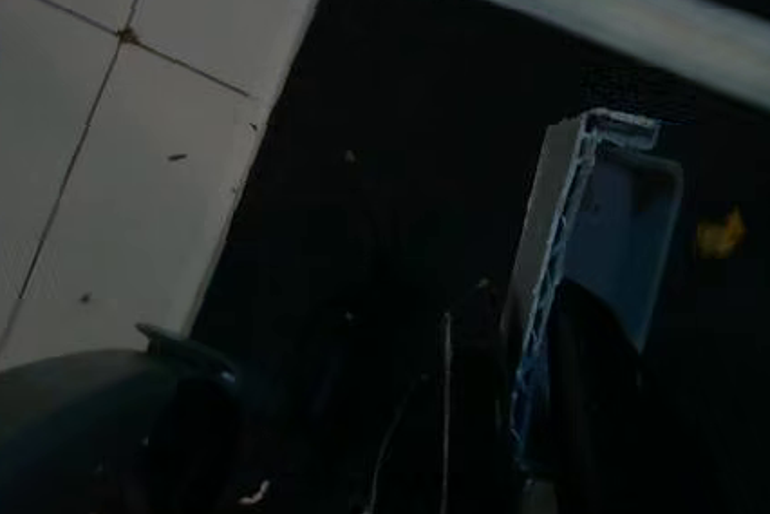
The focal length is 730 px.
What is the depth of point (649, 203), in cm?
11.1
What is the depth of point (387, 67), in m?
0.701
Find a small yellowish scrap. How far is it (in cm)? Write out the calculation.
Location: (718, 236)
Edges: (697, 246), (745, 226)
Apparent size = √((745 − 697)² + (246 − 226)²) = 52 px
True size ≈ 4.5 cm
Distance from the camera = focal length × true size ÷ apparent size = 730 × 4.5 ÷ 52 = 63.2 cm
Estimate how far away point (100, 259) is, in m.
0.771
